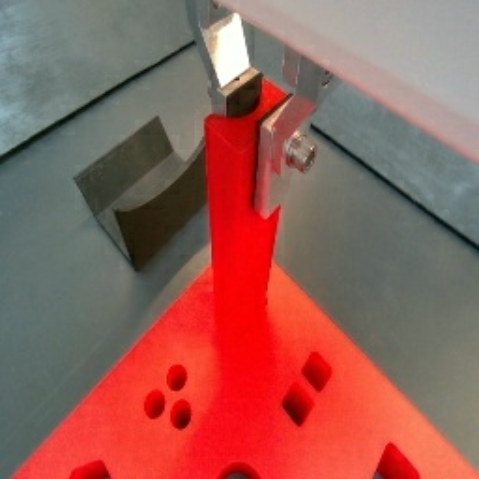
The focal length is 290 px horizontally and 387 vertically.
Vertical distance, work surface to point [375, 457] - 0.049 m
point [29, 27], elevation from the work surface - 0.088 m
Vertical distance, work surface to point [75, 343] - 0.000 m
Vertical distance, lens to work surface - 0.271 m
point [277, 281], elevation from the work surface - 0.049 m
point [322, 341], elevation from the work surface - 0.049 m
